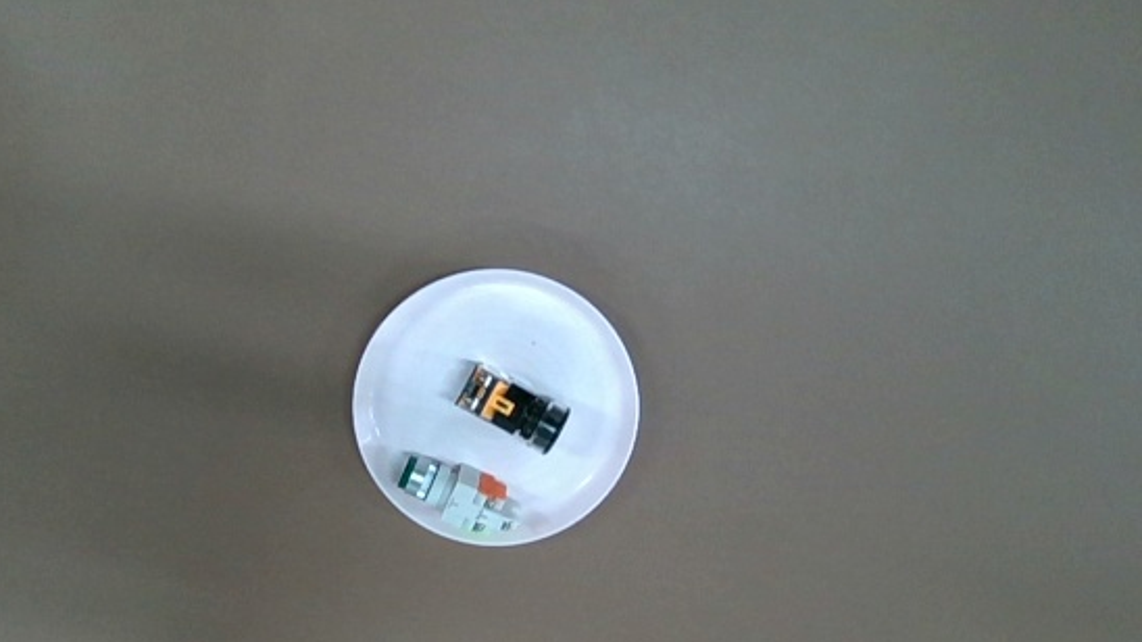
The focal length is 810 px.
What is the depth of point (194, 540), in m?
0.572
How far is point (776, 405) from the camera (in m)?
0.530
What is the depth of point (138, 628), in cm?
59.3
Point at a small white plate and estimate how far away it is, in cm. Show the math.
Position in the image: (513, 322)
Edges: (353, 407), (638, 407)
Span in pixels = 638 - 353 = 285 px
Physical span ~ 18.6 cm
Distance = focal length * physical span / span in pixels = 810 * 18.6 / 285 = 52.9 cm
